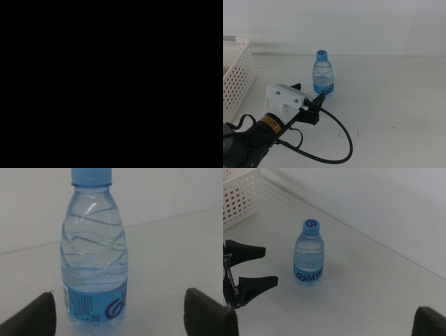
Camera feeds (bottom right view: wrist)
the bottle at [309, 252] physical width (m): 0.060
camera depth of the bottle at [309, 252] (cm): 55.0
